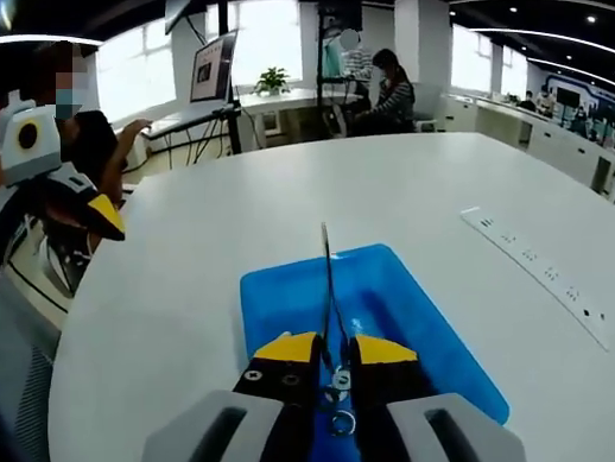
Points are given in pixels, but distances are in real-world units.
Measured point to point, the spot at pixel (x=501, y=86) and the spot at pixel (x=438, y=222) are 636.4 cm apart.
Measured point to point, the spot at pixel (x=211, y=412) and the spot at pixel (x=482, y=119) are 317.5 cm apart.
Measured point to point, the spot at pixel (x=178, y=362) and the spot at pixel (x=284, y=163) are 44.1 cm apart.
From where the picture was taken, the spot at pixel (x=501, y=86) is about 373.0 cm away.
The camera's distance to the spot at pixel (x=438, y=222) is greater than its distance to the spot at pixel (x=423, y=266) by 6.3 cm.
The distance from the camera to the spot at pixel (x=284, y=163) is 52.6 cm.
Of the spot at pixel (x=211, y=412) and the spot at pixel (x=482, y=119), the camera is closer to the spot at pixel (x=211, y=412).
